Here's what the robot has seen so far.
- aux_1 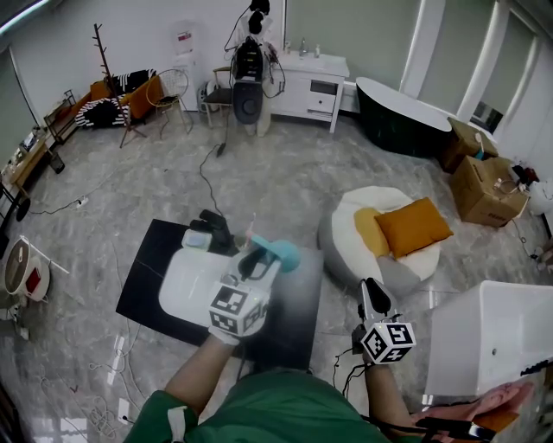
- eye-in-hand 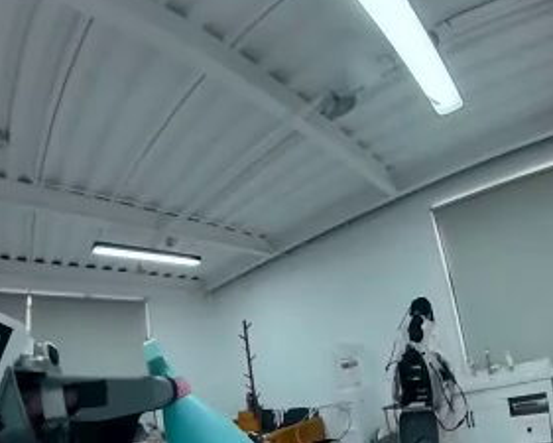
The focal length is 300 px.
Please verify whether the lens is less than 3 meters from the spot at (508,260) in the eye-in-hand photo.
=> yes
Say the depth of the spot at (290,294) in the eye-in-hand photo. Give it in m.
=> about 3.77 meters
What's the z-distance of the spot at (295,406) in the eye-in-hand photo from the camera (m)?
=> about 3.22 meters
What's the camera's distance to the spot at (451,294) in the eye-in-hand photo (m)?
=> about 2.28 meters
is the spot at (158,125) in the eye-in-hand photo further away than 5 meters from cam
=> no
